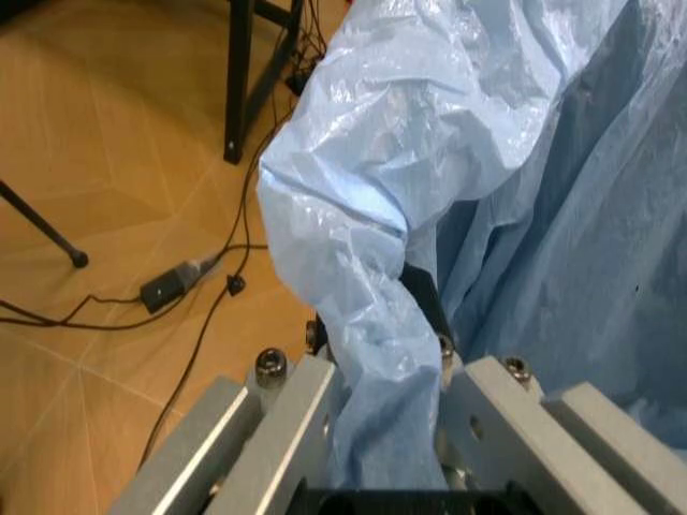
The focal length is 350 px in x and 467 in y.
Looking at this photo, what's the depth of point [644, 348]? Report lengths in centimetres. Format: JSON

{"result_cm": 16.8}

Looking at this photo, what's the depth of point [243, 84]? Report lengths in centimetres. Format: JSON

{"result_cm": 102.9}

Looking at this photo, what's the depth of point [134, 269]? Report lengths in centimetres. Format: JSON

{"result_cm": 89.5}

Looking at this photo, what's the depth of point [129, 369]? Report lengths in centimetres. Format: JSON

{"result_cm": 77.5}

